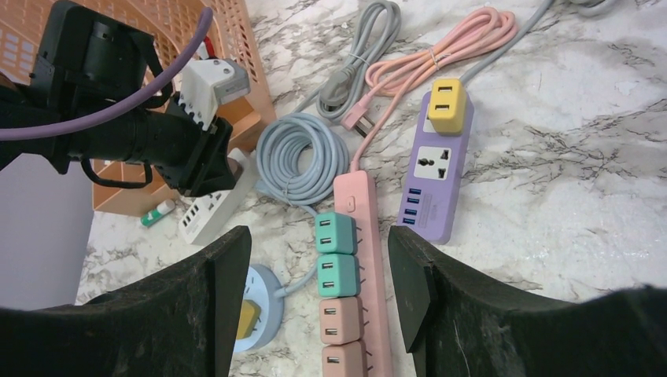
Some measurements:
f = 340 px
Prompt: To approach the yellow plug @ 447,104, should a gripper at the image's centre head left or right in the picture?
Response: right

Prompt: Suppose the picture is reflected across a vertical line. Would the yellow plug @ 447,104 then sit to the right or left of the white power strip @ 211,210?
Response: left

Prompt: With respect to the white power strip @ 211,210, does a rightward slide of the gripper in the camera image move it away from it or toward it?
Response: away from it

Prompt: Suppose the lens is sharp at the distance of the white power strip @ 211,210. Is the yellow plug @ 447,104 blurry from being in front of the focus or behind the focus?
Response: in front of the focus

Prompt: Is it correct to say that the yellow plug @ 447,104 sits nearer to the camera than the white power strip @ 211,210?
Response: yes

